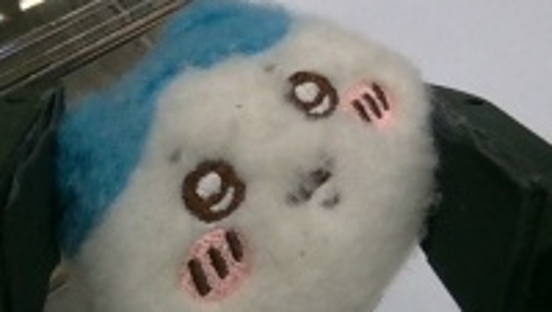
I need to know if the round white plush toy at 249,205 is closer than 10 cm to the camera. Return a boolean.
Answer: True
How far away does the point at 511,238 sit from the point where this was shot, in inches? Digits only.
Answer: 3.0
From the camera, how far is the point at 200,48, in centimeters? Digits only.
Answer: 7.8
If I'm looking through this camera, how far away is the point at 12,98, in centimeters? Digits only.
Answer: 9.0
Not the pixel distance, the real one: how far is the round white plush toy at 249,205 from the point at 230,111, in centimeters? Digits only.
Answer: 1.1
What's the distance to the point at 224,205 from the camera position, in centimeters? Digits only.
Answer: 6.9
